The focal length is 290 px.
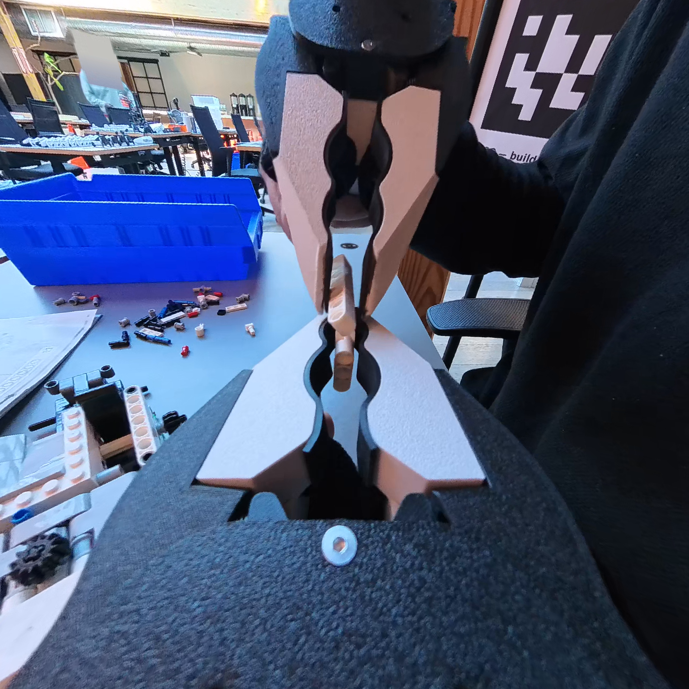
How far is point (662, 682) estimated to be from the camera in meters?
0.04

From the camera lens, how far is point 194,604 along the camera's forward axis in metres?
0.04

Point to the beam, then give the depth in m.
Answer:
(341, 294), 0.113 m

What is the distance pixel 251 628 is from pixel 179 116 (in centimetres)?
542.2

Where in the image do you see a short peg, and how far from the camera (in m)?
[343, 363], 0.108 m

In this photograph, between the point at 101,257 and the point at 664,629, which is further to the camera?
the point at 101,257

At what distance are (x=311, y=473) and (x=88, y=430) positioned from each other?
0.14 m

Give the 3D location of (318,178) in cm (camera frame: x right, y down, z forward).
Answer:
(-1.0, -6.5, 11.3)

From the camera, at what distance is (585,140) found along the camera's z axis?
0.22m

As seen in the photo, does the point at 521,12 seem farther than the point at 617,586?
Yes

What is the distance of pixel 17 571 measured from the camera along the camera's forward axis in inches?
3.40

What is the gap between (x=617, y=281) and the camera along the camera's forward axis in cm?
16.6

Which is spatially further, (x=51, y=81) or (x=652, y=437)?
(x=51, y=81)

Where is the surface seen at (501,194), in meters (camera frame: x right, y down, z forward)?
(0.132, -0.126, 0.244)

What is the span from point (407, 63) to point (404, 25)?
0.02 m

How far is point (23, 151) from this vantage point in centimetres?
212.2

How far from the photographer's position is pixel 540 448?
20.8 centimetres

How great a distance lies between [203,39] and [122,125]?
3.30 meters

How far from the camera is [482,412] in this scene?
0.08m
